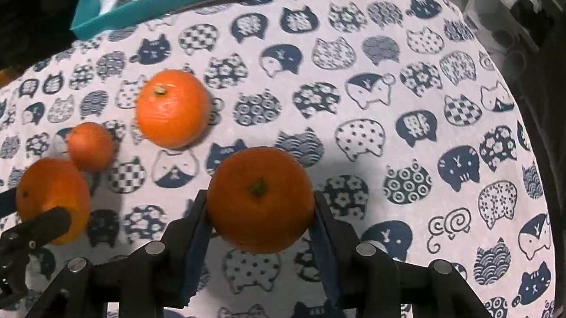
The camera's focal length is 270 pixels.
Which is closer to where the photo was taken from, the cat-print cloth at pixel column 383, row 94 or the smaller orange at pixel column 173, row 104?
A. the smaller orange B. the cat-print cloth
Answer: A
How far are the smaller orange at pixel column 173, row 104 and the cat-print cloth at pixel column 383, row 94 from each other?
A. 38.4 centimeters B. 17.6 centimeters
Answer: B
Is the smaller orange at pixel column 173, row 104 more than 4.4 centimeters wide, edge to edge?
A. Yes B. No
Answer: A
